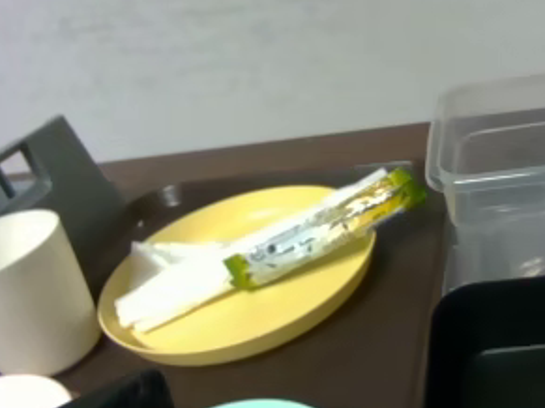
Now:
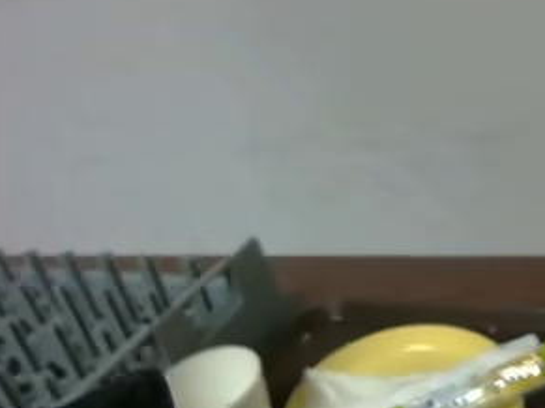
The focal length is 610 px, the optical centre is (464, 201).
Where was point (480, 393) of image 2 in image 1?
[327, 230]
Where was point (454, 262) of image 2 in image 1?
[307, 141]
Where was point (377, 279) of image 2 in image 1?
[222, 166]
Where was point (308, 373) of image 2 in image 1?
[135, 247]
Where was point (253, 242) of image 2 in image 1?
[60, 120]
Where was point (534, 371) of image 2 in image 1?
[384, 197]
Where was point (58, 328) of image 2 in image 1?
out of view
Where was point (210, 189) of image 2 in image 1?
[12, 88]
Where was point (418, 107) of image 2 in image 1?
out of view
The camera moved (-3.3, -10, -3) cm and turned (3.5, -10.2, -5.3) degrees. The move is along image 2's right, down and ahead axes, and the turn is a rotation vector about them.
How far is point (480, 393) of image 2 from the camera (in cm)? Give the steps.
Match in image 1: (327, 230)
Lens distortion: small
Corrected for the turn = (327, 230) rotated by (-3.5, 10.2, 5.3) degrees = (434, 259)
Shift in y = 259 − 393 = -134 px
Pixels from centre = 259 − 201 = 58 px
Depth = (focal length × move down − pixels from centre × move ahead) / shift = (610 × (-10) − 58 × (-3)) / (-134) = (-6100 − (-174)) / (-134) = -5926 / (-134) = 44.2 cm
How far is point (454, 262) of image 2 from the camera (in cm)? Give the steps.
Match in image 1: (307, 141)
Lens distortion: small
Corrected for the turn = (307, 141) rotated by (-3.5, 10.2, 5.3) degrees = (423, 171)
Shift in y = 171 − 262 = -91 px
Pixels from centre = 171 − 201 = -30 px
Depth = (focal length × move down − pixels from centre × move ahead) / shift = (610 × (-10) − (-30) × (-3)) / (-91) = (-6100 − 90) / (-91) = -6190 / (-91) = 68.0 cm
